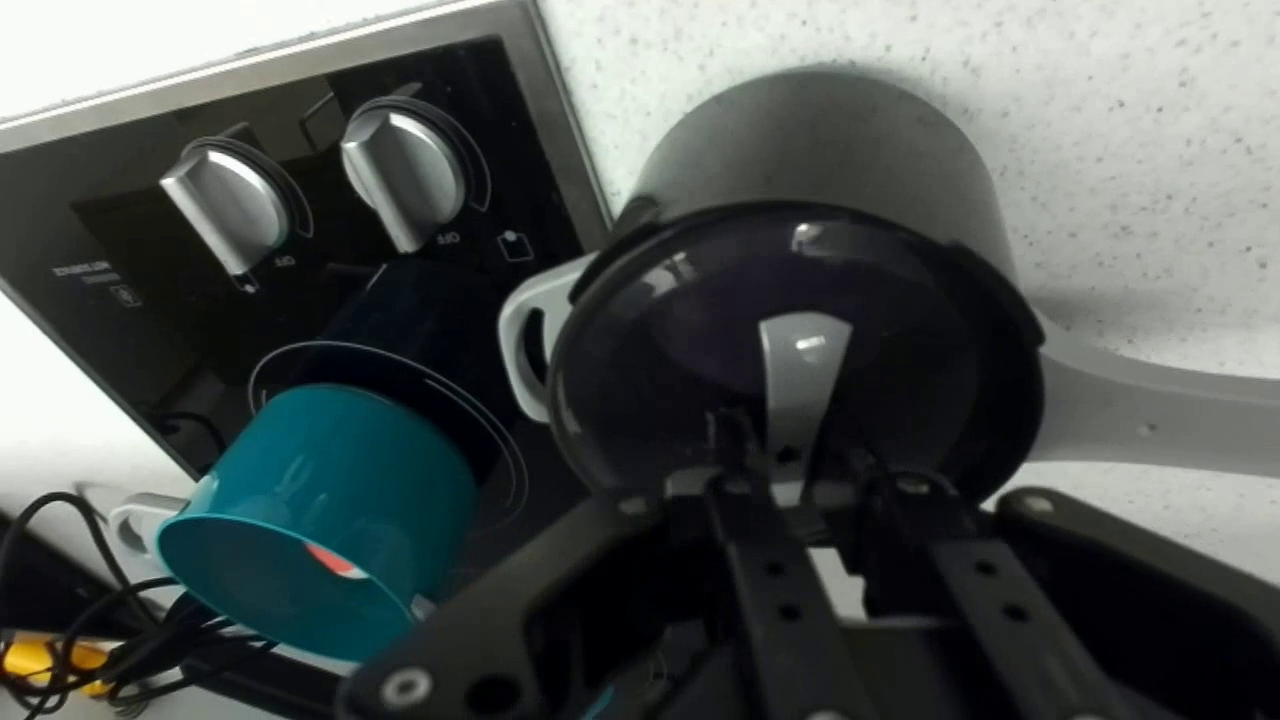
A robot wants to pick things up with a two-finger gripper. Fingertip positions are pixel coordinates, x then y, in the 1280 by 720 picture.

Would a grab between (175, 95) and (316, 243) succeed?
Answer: No

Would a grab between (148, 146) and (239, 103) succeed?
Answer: No

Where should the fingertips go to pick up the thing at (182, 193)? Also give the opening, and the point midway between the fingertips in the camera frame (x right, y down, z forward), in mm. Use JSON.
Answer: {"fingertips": [[162, 127], [296, 268]], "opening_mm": 62, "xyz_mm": [-149, -58, 267]}

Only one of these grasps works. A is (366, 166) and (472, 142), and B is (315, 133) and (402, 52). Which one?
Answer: A

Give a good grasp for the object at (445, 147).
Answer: [[365, 225], [490, 114]]

